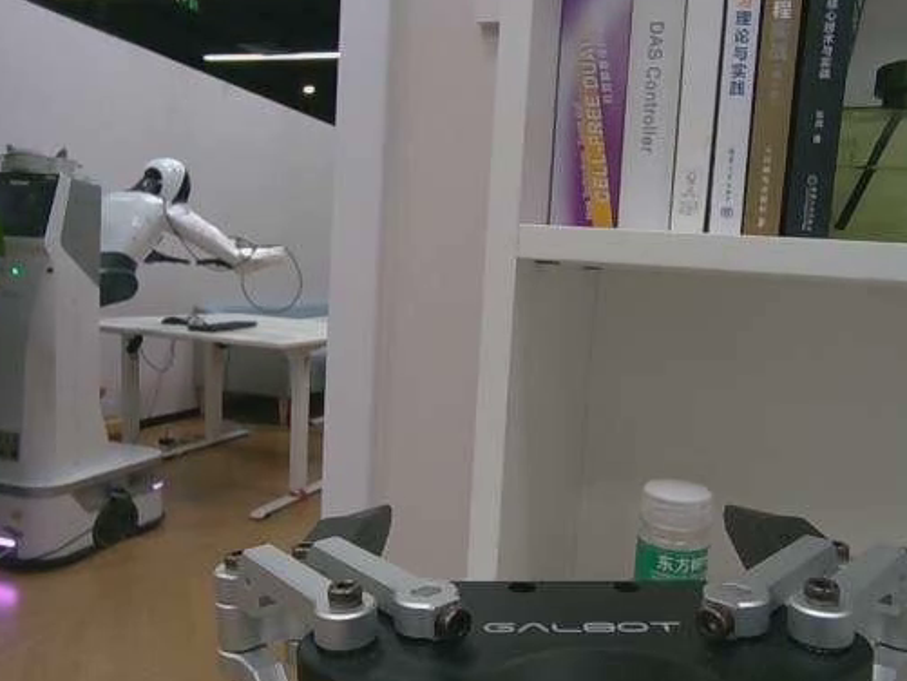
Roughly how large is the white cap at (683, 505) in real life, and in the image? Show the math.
Actual span ≈ 3.9 cm
Endpoints: (641, 505), (712, 505)
Apparent span = 712 − 641 = 71 px
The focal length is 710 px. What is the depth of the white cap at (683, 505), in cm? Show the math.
Depth = focal length × actual span ÷ apparent span = 710 × 3.9 ÷ 71 = 39.0 cm
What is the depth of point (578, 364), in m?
0.569
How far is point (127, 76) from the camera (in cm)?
385.4
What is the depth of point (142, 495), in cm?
259.5
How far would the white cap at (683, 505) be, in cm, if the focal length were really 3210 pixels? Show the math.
Depth = focal length × actual span ÷ apparent span = 3210 × 3.9 ÷ 71 = 176.3 cm
